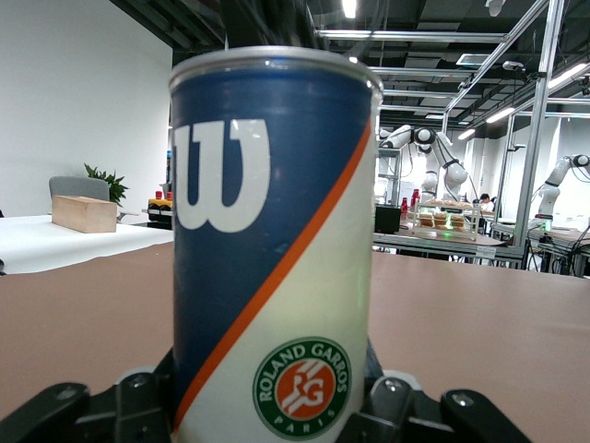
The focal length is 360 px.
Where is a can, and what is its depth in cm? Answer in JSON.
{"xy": [275, 122], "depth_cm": 9.0}
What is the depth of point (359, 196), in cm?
10.2
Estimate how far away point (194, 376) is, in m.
0.103
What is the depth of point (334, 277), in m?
0.100
